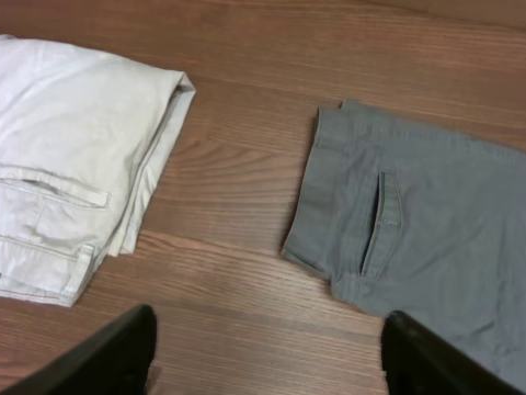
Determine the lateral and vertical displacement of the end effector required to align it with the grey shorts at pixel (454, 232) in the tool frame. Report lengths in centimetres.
right: 20.9 cm, down: 14.1 cm
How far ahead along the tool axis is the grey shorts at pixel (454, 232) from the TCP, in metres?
0.277 m
